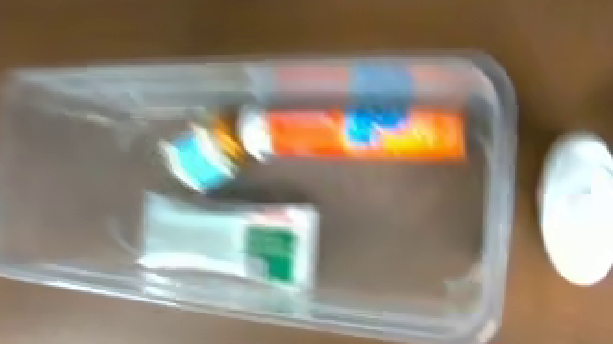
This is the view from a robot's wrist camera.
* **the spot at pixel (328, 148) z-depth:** 0.374 m
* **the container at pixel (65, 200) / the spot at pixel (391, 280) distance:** 0.277 m
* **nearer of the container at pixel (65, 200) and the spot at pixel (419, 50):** the spot at pixel (419, 50)
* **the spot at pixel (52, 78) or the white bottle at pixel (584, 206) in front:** the white bottle at pixel (584, 206)
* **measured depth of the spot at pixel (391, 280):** 0.378 m
